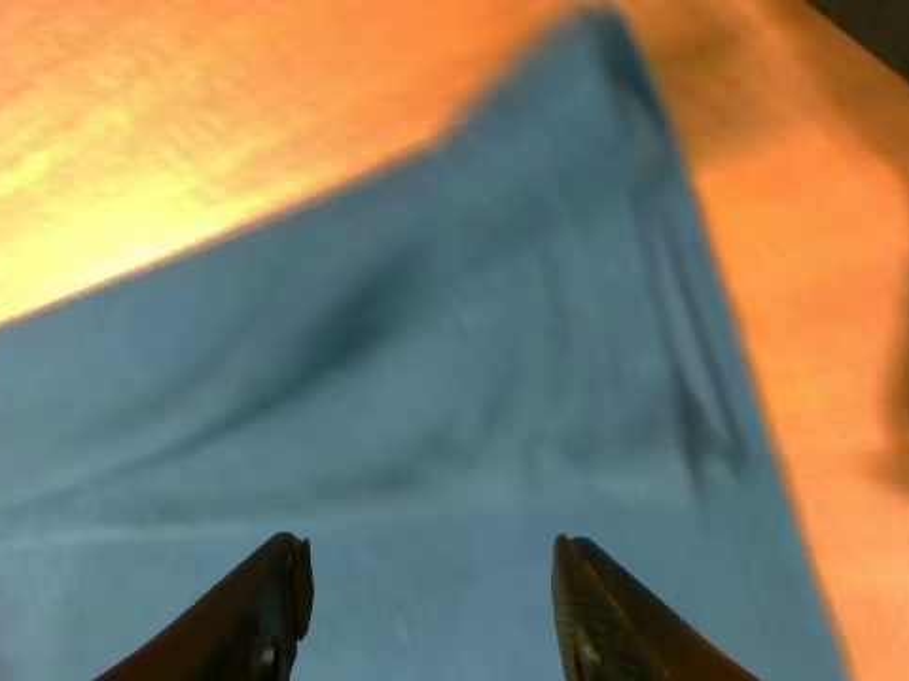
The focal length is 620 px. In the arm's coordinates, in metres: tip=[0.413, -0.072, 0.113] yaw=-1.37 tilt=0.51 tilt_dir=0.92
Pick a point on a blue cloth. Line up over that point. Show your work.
Blue cloth: pixel (427, 381)
Going straight down, the gripper lands at: (557, 422)
Offset right in the picture ≈ -0.049 m
Offset up in the picture ≈ 0.012 m
Picture right, in the arm's axes = (cos(yaw), sin(yaw)) = (cos(-1.37), sin(-1.37)) = (0.199, -0.980)
Picture up, in the arm's axes = (-sin(yaw), cos(yaw)) = (0.980, 0.199)
Move = offset right * picture right + offset up * picture up = -0.049 * (0.199, -0.980) + 0.012 * (0.980, 0.199) = (0.002, 0.050) m
Target = tip + move = (0.413, -0.072) + (0.002, 0.050) = (0.415, -0.022) m
Length of the move = sqrt(0.002^2 + 0.050^2) = 0.050 m
Lined up already (within 0.02 m)? 0.050 >= 0.02, so no
